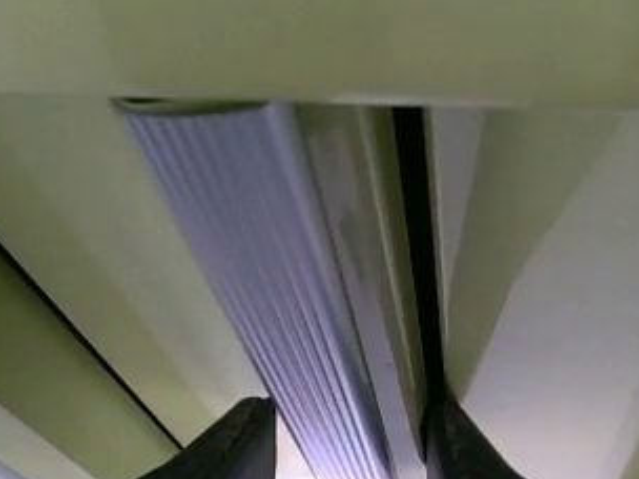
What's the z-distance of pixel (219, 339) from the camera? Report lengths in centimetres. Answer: Close to 12.9 centimetres.
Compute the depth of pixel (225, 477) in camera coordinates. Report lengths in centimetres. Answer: It's roughly 11.2 centimetres from the lens.
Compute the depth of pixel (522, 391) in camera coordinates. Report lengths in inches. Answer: Somewhere near 4.9 inches.
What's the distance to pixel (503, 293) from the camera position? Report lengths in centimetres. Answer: I'd estimate 10.2 centimetres.
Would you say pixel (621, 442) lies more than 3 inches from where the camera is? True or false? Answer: True.
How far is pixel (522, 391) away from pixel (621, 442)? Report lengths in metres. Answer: Somewhere around 0.022 metres.
